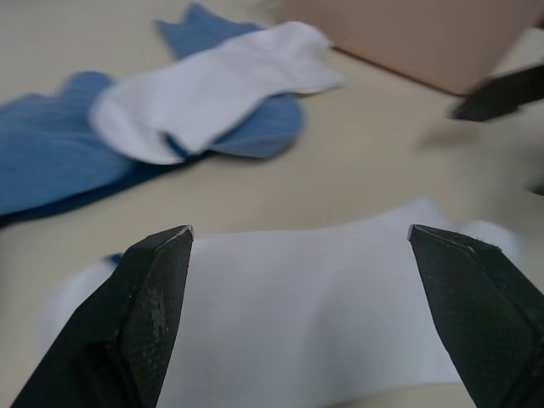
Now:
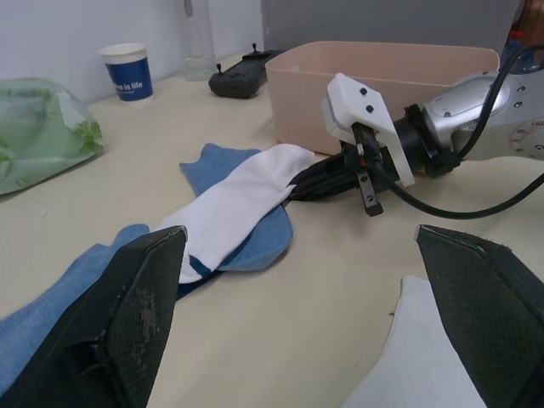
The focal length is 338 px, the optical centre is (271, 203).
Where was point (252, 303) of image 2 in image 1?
[250, 197]
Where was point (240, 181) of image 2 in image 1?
[236, 54]
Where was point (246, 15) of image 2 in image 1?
out of view
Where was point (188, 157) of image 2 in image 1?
[166, 17]
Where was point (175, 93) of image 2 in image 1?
out of view
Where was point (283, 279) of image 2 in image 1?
[289, 174]
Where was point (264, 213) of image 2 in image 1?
[269, 94]
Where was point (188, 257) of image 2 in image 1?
[168, 127]
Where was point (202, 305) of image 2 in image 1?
[184, 190]
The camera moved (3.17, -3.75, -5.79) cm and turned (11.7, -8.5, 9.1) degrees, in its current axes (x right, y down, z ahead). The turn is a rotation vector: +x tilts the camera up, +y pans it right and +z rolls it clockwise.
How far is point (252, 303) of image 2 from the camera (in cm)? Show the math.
In image 1: (250, 197)
Lens distortion: small
Without the rotation = (250, 197) rotated by (-11.7, 8.5, -9.1) degrees = (305, 266)
Shift in x = 305 − 252 = 53 px
Pixels from centre = 305 − 271 = 34 px
Depth = (focal length × move right − pixels from centre × move ahead) ÷ shift = (338 × 3.17 − 34 × (-5.79)) ÷ 53 = (1071.46 − (-196.86)) ÷ 53 = 1268.32 ÷ 53 = 23.9 cm
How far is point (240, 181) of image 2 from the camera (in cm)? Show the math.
In image 1: (236, 54)
Lens distortion: small
Without the rotation = (236, 54) rotated by (-11.7, 8.5, -9.1) degrees = (271, 134)
Shift in y = 134 − 181 = -47 px
Pixels from centre = 134 − 203 = -69 px
Depth = (focal length × move down − pixels from centre × move ahead) ÷ shift = (338 × (-3.75) − (-69) × (-5.79)) ÷ (-47) = (-1267.5 − 399.51) ÷ (-47) = -1667.01 ÷ (-47) = 35.5 cm
